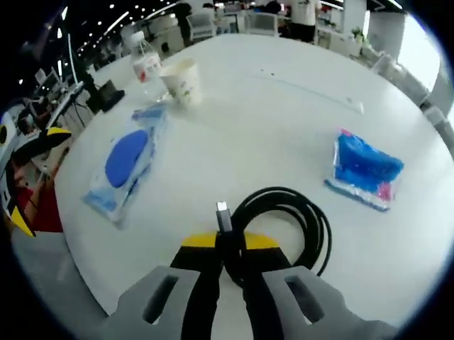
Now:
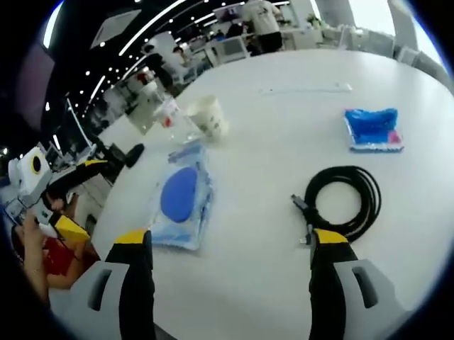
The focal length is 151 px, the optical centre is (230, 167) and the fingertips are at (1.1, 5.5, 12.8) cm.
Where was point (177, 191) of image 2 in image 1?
[123, 154]
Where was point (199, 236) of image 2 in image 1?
[123, 209]
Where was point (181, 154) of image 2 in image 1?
[143, 113]
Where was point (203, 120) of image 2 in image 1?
[174, 85]
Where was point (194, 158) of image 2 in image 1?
[154, 122]
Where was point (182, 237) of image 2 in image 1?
[109, 204]
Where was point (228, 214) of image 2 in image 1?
[158, 196]
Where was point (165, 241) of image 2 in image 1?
[95, 202]
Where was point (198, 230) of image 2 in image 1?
[122, 203]
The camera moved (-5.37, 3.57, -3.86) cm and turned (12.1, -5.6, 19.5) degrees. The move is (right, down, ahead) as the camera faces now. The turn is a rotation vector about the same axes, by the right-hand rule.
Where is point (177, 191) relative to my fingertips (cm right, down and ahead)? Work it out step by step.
Match in image 1: (123, 154)
Lens distortion: too large to triangulate
Depth ≈ 25.5 cm
Right of the camera ≈ -9.3 cm
Down from the camera ≈ 4.4 cm
Offset = (right, down, depth) − fingertips = (-9.3, 4.4, 25.5) − (1.1, 5.5, 12.8) = (-10.4, -1.1, 12.7) cm
Would closing now pinch that exact spot? no
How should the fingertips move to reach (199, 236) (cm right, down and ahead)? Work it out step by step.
Match in image 1: (123, 209)
Lens distortion: too large to triangulate
Depth ≈ 19.3 cm
Right of the camera ≈ -4.3 cm
Down from the camera ≈ 9.7 cm
Offset = (right, down, depth) − fingertips = (-4.3, 9.7, 19.3) − (1.1, 5.5, 12.8) = (-5.4, 4.2, 6.5) cm
Would closing now pinch that exact spot? no
